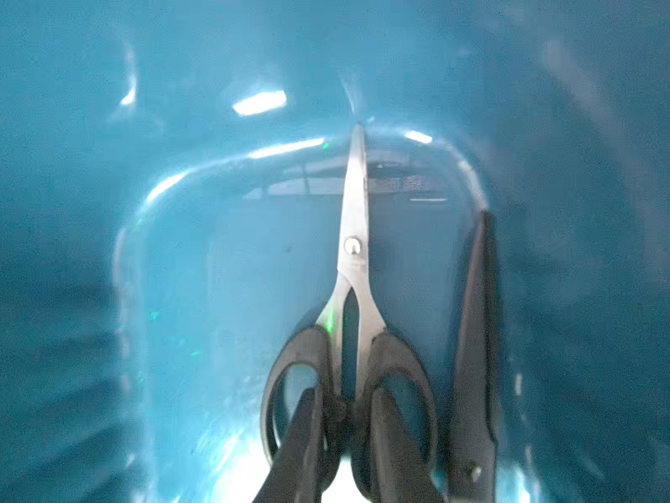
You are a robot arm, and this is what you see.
### Which of pixel [414, 382] and pixel [154, 33] is at the greater distance from the camera?
Pixel [414, 382] is farther.

### In this picture, how far from the camera is pixel [339, 178], in millimetres? No need to be exact.
I'd say 106 millimetres.

### How much distance separates the camera from pixel [105, 238], in millimetres? No need to be exact.
Its depth is about 108 millimetres.

### Please estimate how far pixel [311, 102] lies from pixel [339, 178]. In millimetres, please. No need to be exact.
That's roughly 26 millimetres.

### Give the depth of pixel [449, 403] relative to the camera. In millimetres, please. No need to be exact.
That's 99 millimetres.

